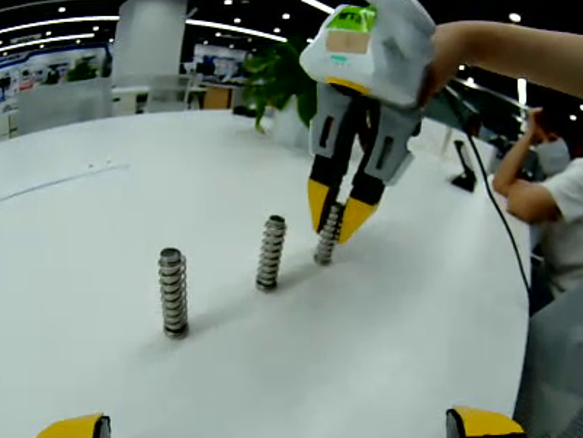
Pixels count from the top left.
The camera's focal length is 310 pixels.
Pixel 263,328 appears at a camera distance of 20 centimetres.
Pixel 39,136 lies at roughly 66 centimetres from the camera.
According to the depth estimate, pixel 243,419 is 13 centimetres from the camera.
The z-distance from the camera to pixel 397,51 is 16 centimetres.
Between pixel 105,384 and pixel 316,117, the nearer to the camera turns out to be pixel 105,384.
